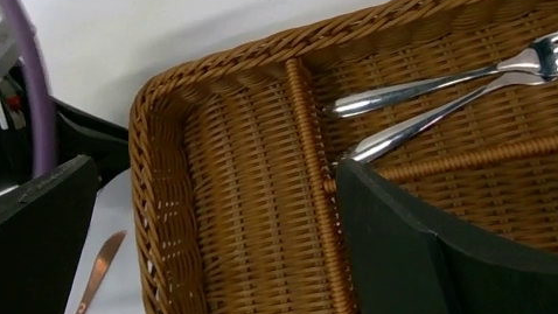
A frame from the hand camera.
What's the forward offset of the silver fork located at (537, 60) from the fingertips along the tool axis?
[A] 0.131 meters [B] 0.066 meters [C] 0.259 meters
[A] 0.131 meters
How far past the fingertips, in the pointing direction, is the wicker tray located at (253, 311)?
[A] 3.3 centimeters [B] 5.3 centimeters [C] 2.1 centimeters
[C] 2.1 centimeters
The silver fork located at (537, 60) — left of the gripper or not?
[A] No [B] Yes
[A] No
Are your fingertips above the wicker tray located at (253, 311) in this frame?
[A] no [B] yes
[B] yes
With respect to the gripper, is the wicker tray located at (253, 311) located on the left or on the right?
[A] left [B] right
[B] right
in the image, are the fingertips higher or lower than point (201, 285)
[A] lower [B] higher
[B] higher
